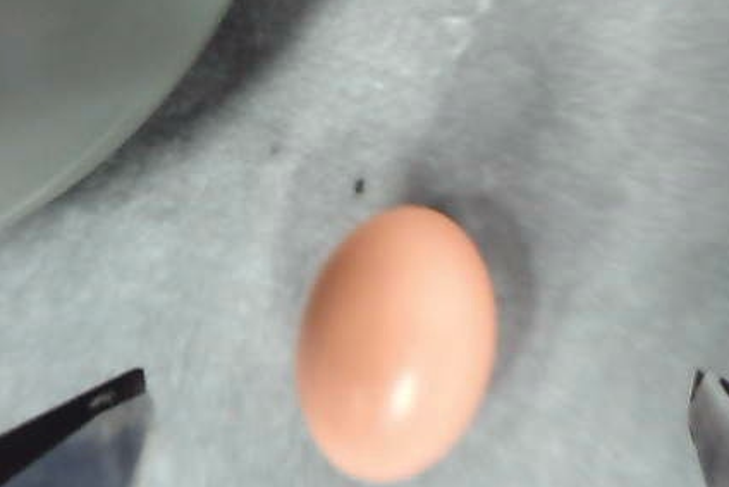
How much approach distance remains between the fingertips and the egg in millimeters? Roughly is fine. Just the number.
25
